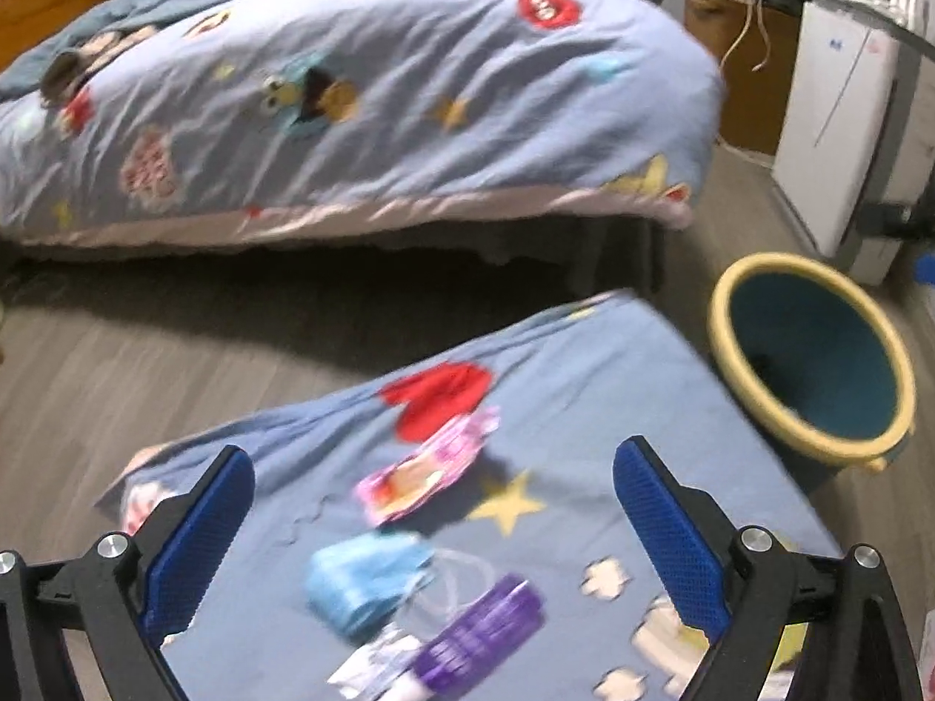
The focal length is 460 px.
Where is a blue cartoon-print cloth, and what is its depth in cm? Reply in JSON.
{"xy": [584, 395], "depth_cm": 35.6}
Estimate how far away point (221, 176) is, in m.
0.61
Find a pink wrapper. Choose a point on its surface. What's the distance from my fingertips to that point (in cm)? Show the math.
Where the fingertips would meet: pixel (435, 439), depth ~ 13.1 cm
Pink wrapper: pixel (425, 478), depth ~ 30.1 cm
Ahead = object depth - fingertip depth = 30.1 - 13.1 = 17.0 cm
Right of the fingertips ~ -0.7 cm
Down from the fingertips ~ 7.3 cm
Distance = sqrt(ahead**2 + right**2 + down**2) = sqrt(17.0**2 + (-0.7)**2 + 7.3**2) = 18.5 cm
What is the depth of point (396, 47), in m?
0.48
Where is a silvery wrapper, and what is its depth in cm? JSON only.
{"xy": [373, 673], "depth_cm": 21.8}
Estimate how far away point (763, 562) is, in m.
0.06
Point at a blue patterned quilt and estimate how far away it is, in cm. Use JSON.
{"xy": [362, 91], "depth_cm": 50.9}
